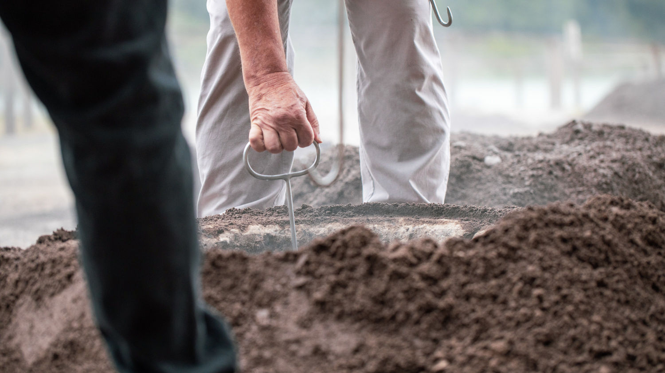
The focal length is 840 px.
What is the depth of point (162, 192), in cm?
70.7
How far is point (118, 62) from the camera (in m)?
0.69
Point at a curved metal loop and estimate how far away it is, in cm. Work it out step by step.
Pixel: (279, 175)
Edge pixels: (244, 167), (318, 165)
Size in pixels = sqrt((318 - 244)**2 + (167 - 165)**2) = 74 px
Actual size ~ 10.5 cm
Distance = focal length * actual size / size in pixels = 840 * 10.5 / 74 = 119.2 cm
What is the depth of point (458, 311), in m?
0.84
